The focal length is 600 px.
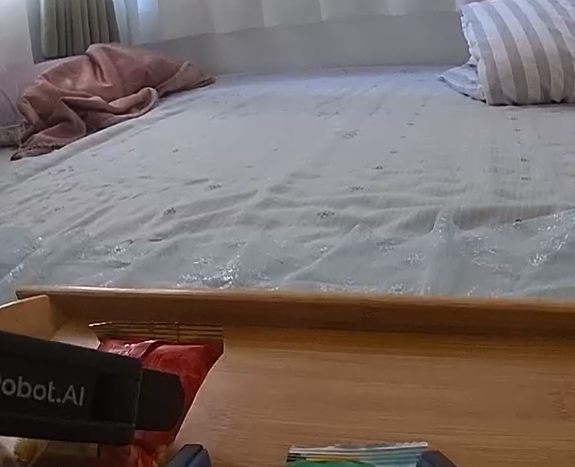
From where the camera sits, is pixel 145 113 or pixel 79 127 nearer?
pixel 79 127

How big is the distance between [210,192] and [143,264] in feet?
0.612

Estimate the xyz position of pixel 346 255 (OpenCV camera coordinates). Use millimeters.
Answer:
(39, 14, 405)

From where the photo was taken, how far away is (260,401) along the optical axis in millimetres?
258

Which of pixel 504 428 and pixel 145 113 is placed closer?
pixel 504 428

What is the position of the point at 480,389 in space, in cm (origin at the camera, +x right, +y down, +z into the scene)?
(8.4, 6.7, 24.8)

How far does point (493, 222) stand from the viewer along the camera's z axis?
0.427m

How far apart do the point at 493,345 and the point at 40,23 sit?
62.46 inches

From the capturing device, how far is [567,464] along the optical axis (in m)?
0.196

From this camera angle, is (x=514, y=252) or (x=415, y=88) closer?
(x=514, y=252)

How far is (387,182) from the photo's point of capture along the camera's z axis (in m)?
0.569

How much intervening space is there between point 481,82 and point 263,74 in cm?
77.5

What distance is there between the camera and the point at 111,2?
1603 millimetres

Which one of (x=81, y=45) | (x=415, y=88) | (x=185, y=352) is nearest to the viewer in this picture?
(x=185, y=352)

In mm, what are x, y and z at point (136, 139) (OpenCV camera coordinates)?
(-243, -156, 949)

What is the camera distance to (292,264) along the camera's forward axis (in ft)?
1.312

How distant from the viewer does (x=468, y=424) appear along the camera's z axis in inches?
8.91

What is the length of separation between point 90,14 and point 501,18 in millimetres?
1078

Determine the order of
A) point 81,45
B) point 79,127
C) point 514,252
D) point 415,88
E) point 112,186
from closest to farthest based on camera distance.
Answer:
point 514,252 → point 112,186 → point 79,127 → point 415,88 → point 81,45

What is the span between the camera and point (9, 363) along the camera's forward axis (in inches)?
4.06

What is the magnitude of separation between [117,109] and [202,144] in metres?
0.380

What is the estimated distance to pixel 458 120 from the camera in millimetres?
854

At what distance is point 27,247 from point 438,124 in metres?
0.587
